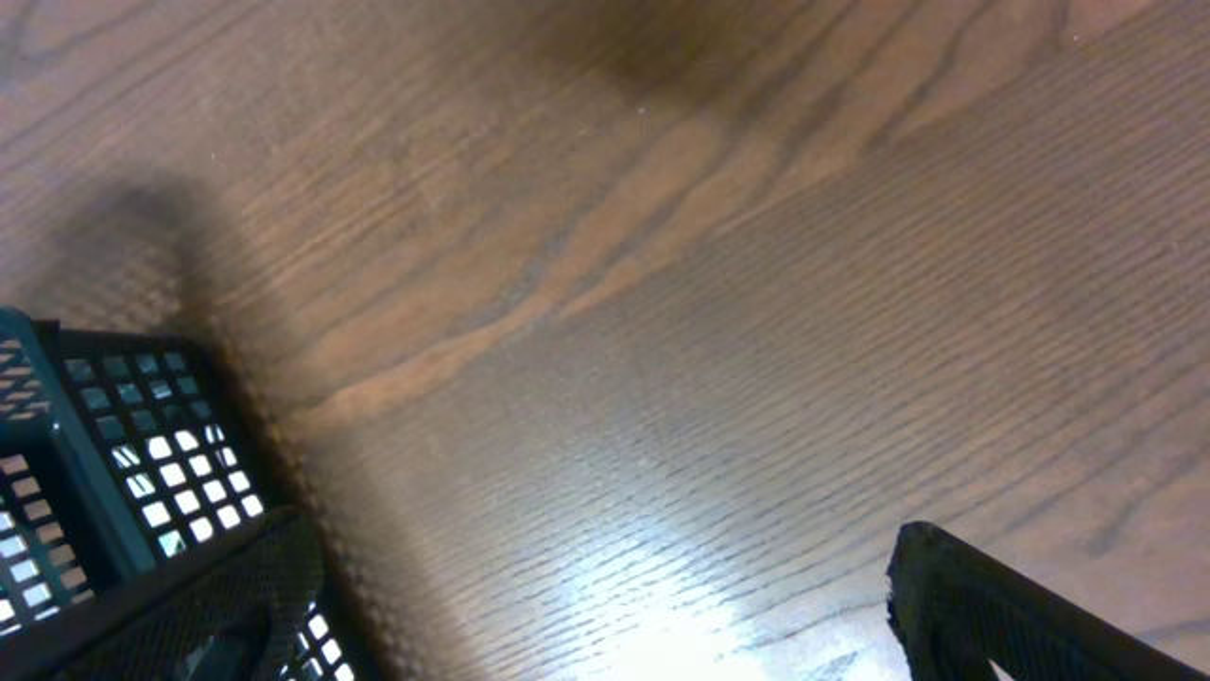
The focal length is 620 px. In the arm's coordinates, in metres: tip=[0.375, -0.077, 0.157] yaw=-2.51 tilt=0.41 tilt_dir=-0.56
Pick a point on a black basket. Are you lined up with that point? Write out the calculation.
Black basket: pixel (137, 473)
Spot straight below the gripper: (664, 403)
Gap right in the picture ~ -0.188 m
Gap up in the picture ~ -0.022 m
Picture right, in the arm's axes = (cos(yaw), sin(yaw)) = (cos(-2.51), sin(-2.51)) = (-0.807, -0.590)
Picture up, in the arm's axes = (-sin(yaw), cos(yaw)) = (0.590, -0.807)
Move = gap right * picture right + gap up * picture up = -0.188 * (-0.807, -0.590) + (-0.022) * (0.590, -0.807) = (0.139, 0.129) m
Goal = tip + move = (0.375, -0.077) + (0.139, 0.129) = (0.514, 0.052) m
Distance to move = sqrt(0.139**2 + 0.129**2) = 0.190 m
Lined up (within 0.02 m)? 0.190 >= 0.02, so no
